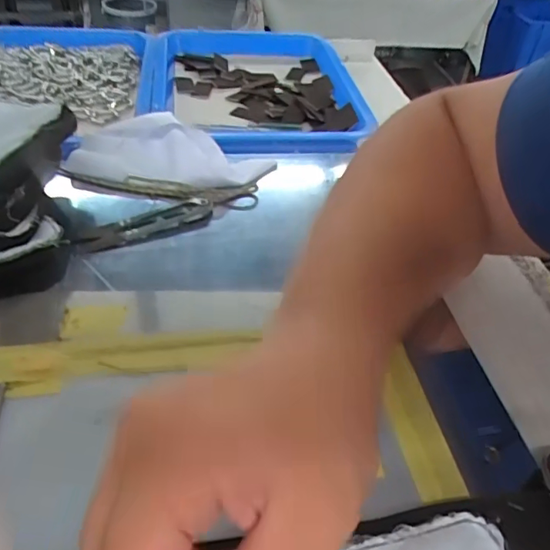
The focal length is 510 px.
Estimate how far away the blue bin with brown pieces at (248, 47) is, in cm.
58.3
